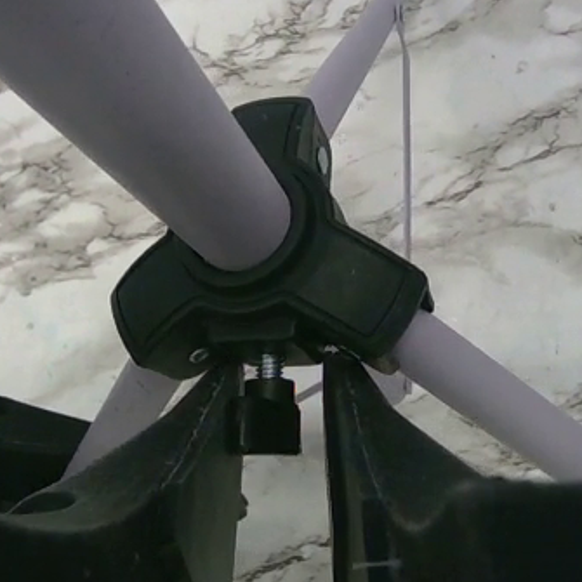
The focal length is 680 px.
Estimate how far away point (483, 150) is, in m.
0.358
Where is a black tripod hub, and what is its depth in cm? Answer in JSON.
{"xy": [277, 270], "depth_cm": 11.7}
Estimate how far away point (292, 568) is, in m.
0.316
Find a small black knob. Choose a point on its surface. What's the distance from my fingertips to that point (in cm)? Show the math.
Where the fingertips would meet: at (289, 372), depth: about 14.9 cm
Small black knob: at (270, 419), depth: about 13.2 cm
Forward = object depth - fingertip depth = 13.2 - 14.9 = -1.7 cm
Right of the fingertips: about -0.3 cm
Down from the fingertips: about 0.7 cm
Total distance = sqrt(forward^2 + right^2 + down^2) = sqrt((-1.7)^2 + (-0.3)^2 + 0.7^2) = 1.9 cm
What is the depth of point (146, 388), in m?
0.155
